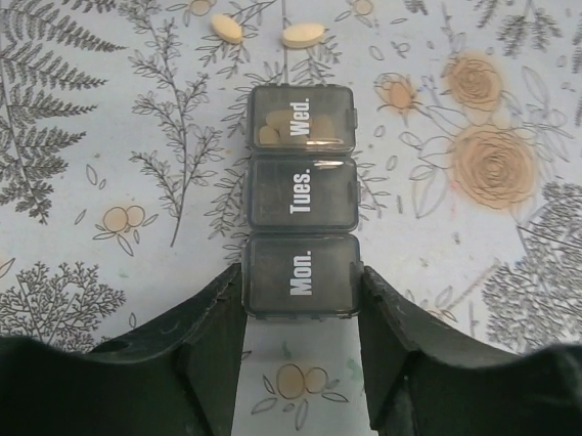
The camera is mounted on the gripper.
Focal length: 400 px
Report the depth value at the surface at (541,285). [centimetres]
16.6 cm

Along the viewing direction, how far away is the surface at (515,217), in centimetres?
17.2 cm

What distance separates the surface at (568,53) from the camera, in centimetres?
19.2 cm

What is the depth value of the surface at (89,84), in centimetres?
17.6 cm

